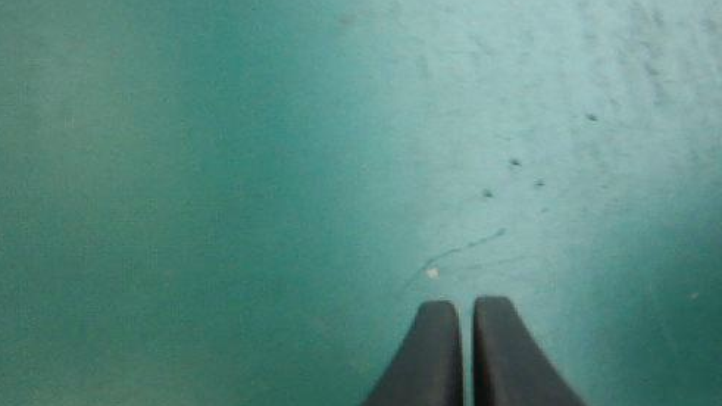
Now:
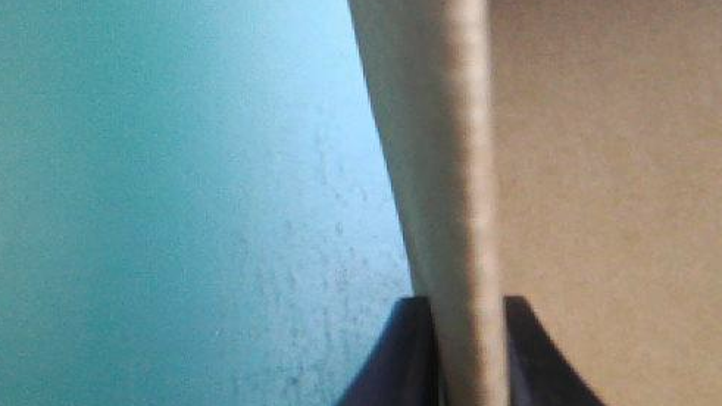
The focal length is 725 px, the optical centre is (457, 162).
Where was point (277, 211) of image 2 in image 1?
out of view
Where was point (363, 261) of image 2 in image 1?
out of view
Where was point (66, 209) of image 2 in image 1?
out of view
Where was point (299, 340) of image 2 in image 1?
out of view
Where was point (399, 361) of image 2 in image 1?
on the gripper
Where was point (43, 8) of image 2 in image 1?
out of view
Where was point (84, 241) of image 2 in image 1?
out of view
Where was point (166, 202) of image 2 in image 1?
out of view
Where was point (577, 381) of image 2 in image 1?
on the gripper
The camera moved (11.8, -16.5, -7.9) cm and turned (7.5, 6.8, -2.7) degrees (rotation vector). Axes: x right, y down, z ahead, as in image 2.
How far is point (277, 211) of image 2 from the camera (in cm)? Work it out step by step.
In image 1: out of view, so can't triangulate
Depth ≈ 40.9 cm
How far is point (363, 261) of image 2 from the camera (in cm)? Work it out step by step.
In image 1: out of view, so can't triangulate
Depth ≈ 40.3 cm
